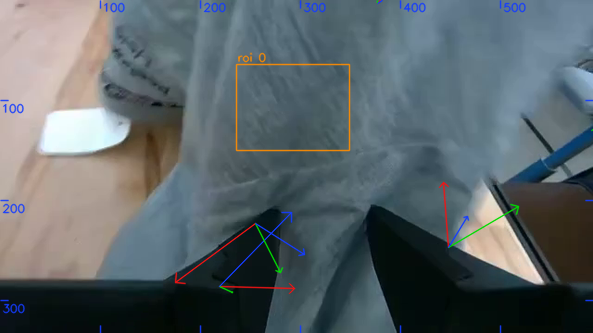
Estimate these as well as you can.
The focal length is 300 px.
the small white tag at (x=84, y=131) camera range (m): 0.187
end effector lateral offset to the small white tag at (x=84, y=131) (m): 0.146 to the left
